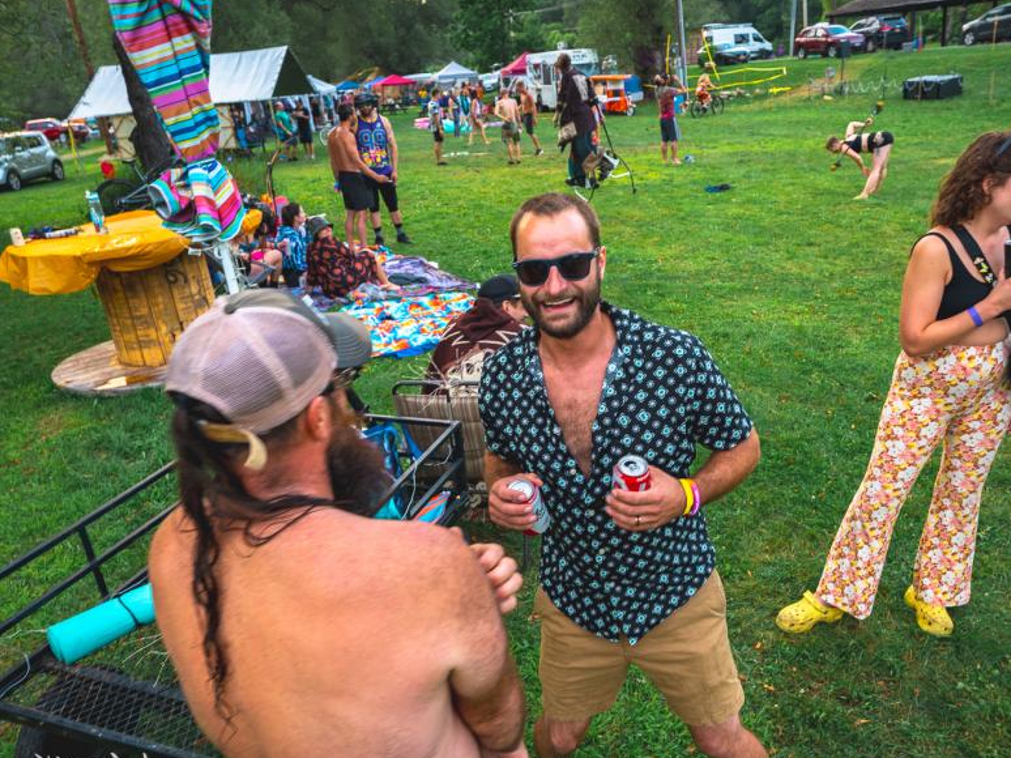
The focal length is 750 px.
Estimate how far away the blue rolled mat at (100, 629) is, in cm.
273.2
